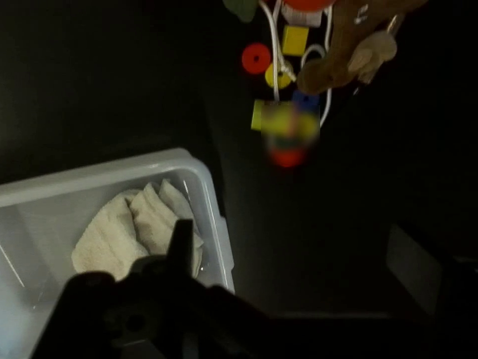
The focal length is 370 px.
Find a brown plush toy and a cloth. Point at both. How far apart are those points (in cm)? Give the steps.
Brown plush toy: pixel (359, 15), depth ≈ 40.9 cm
Cloth: pixel (127, 233), depth ≈ 46.3 cm
Gap across the image ≈ 37.2 cm
Depth gap = 46.3 - 40.9 = 5.4 cm
Straight-line distance = √(gap across the image² + depth gap²) = √(37.2² + 5.4²) = 37.6 cm
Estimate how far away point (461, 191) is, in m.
0.594
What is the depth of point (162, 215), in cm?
47.8
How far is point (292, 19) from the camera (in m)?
0.440
